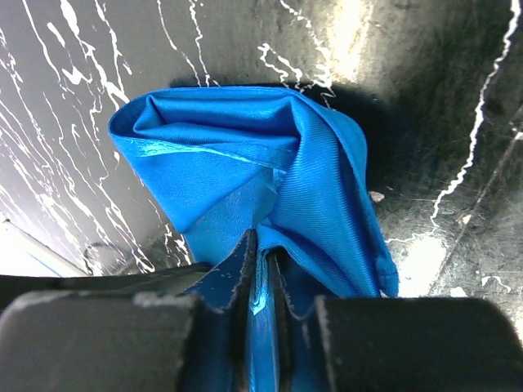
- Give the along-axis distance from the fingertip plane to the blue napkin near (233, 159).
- Approximately 10mm.
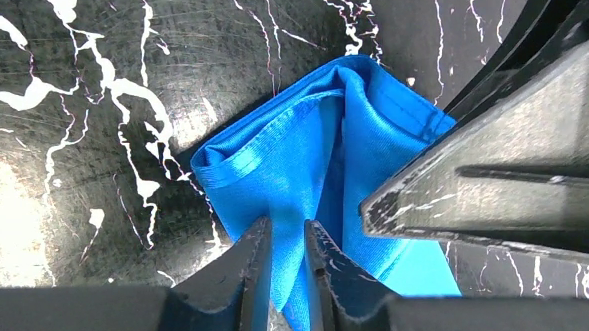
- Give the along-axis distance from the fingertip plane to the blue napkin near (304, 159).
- Approximately 29mm.
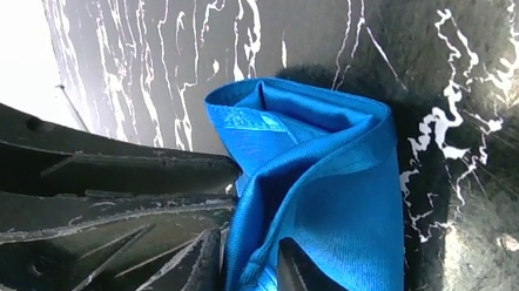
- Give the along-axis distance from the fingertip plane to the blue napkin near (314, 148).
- Approximately 9mm.
